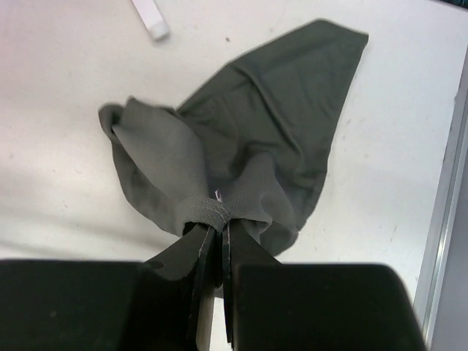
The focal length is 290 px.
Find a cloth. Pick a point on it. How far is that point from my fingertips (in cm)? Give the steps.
Where the fingertips would meet: pixel (222, 211), depth ≈ 14.9 cm
Cloth: pixel (247, 140), depth ≈ 44.0 cm
Forward = object depth - fingertip depth = 44.0 - 14.9 = 29.1 cm
Right of the fingertips ≈ 2.7 cm
Down from the fingertips ≈ -7.7 cm
Distance = sqrt(forward^2 + right^2 + down^2) = sqrt(29.1^2 + 2.7^2 + (-7.7)^2) = 30.2 cm
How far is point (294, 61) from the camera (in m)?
0.452
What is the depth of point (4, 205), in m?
0.417
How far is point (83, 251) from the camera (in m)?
0.417
